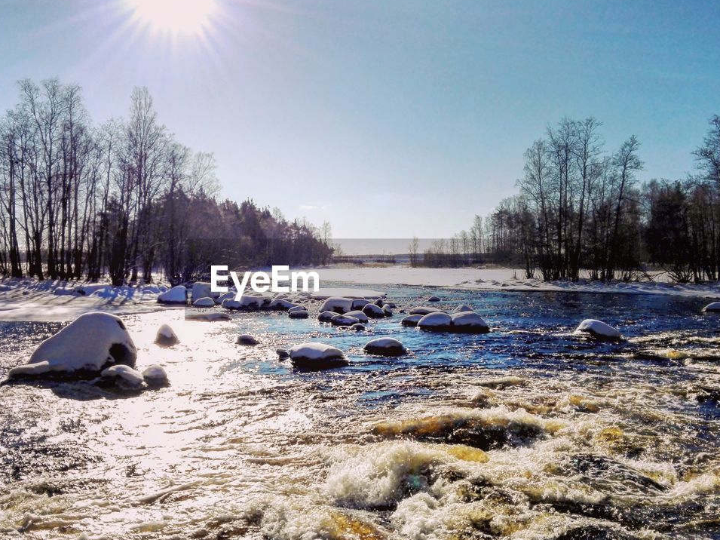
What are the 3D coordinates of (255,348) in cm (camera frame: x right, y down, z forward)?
(-269, 203, 1116)

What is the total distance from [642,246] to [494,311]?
2646cm

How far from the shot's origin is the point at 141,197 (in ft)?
99.5

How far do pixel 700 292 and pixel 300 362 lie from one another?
2849 cm

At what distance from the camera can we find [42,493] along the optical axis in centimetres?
369

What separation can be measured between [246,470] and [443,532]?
78.9 inches

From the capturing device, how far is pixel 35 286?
25.3m

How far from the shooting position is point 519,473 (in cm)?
437

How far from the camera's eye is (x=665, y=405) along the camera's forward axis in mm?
6762

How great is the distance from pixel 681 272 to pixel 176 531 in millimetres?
41721

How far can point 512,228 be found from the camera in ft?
165

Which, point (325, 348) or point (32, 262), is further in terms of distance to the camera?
point (32, 262)

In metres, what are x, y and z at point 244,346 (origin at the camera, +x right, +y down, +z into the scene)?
(-3.07, 2.03, 11.44)

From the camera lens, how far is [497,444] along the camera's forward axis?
5.14m

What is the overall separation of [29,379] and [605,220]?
38825 mm

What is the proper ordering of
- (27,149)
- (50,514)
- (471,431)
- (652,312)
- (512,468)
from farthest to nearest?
(27,149) > (652,312) > (471,431) > (512,468) > (50,514)

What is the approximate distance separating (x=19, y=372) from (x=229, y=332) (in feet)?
21.9

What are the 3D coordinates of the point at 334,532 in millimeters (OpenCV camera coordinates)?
(-199, 1946, 3241)

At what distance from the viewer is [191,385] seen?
753 cm

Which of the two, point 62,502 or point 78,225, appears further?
point 78,225

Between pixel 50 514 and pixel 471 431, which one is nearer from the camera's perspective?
pixel 50 514

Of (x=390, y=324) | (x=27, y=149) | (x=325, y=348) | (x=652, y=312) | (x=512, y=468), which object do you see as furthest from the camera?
(x=27, y=149)

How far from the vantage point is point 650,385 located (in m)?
7.91
